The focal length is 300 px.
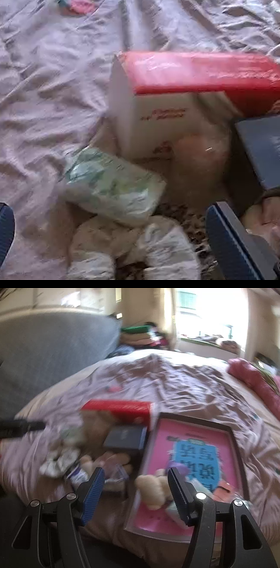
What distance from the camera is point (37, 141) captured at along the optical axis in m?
0.265

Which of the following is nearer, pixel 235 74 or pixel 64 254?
pixel 64 254

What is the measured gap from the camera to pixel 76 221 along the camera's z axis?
8.85 inches

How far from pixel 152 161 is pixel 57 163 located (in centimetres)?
8.7

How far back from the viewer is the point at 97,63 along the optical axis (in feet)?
1.176

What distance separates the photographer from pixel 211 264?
207 millimetres

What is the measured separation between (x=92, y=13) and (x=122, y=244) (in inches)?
14.38

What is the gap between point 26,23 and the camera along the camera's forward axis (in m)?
0.382

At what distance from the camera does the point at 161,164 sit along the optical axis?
27.9 centimetres

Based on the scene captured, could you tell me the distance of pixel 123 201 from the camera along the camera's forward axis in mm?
210

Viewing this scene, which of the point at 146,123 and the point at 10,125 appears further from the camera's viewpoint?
the point at 10,125

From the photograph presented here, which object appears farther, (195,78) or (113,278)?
(195,78)

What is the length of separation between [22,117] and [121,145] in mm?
103

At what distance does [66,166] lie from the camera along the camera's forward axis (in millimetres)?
249

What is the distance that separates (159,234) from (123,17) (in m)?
0.350

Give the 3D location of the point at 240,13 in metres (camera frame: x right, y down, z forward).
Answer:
(0.202, -0.244, 0.530)

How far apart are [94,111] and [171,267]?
0.177m

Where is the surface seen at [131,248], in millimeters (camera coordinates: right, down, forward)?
(-5, 76, 202)

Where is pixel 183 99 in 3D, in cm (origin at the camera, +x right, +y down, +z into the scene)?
(3.5, -3.2, 23.8)

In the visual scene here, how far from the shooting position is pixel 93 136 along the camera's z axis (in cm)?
28.4

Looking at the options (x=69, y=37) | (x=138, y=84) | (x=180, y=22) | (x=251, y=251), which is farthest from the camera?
(x=180, y=22)

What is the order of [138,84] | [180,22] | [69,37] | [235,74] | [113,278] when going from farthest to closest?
1. [180,22]
2. [69,37]
3. [235,74]
4. [138,84]
5. [113,278]

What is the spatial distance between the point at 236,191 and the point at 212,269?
7.9 centimetres
